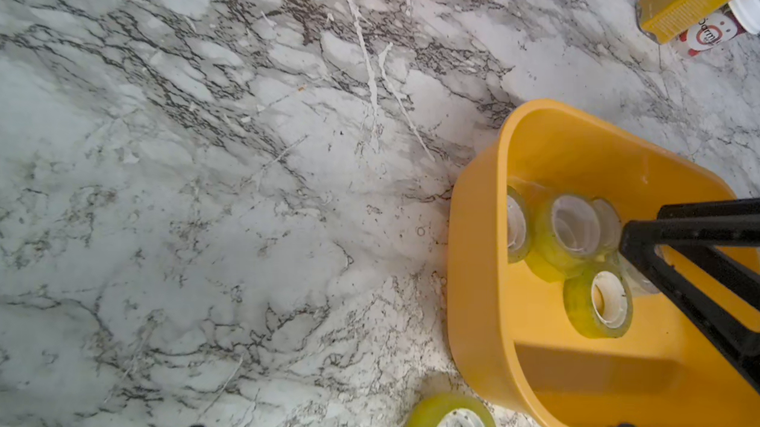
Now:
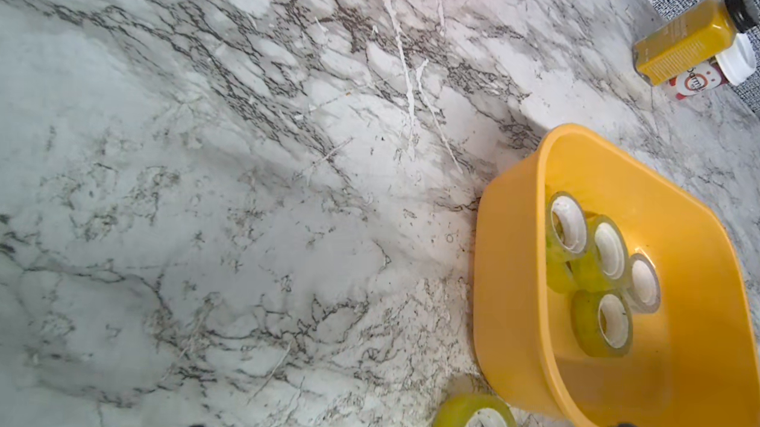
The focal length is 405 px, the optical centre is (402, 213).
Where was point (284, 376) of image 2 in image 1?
[237, 389]
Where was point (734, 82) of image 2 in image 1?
[753, 30]
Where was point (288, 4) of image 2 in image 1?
[230, 1]
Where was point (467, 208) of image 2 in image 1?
[440, 198]
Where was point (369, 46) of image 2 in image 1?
[324, 35]
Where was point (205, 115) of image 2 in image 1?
[142, 128]
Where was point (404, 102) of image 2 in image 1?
[365, 91]
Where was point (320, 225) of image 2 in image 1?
[273, 230]
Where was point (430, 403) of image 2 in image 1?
[402, 406]
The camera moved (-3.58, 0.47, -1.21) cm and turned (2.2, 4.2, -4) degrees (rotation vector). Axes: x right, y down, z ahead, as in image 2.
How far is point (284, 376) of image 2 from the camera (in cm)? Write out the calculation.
Match in image 1: (237, 389)
Lens distortion: small, but non-square pixels can throw off triangulation
Depth ~ 17.5 cm
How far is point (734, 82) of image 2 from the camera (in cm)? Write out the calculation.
Match in image 1: (753, 30)
Lens distortion: small, but non-square pixels can throw off triangulation
Depth ~ 43.4 cm
